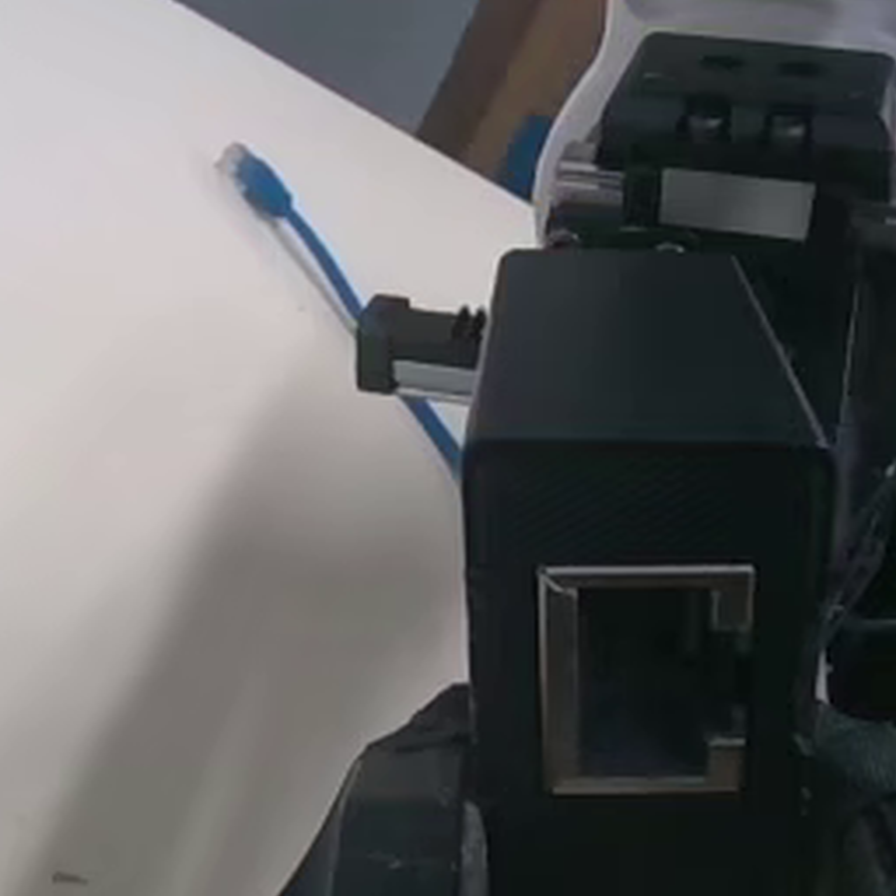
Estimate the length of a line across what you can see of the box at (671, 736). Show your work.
Actual size ≈ 1.9 cm
Edge pixels: (474, 736), (803, 736)
Size in pixels = 803 − 474 = 329 px
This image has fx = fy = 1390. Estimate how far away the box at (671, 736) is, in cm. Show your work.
Depth = focal length × actual size ÷ size in pixels = 1390 × 1.9 ÷ 329 = 8.0 cm
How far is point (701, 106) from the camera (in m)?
0.175
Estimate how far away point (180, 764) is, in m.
0.260
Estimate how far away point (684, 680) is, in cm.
8.1
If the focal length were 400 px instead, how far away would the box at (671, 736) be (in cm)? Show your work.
Depth = focal length × actual size ÷ size in pixels = 400 × 1.9 ÷ 329 = 2.3 cm
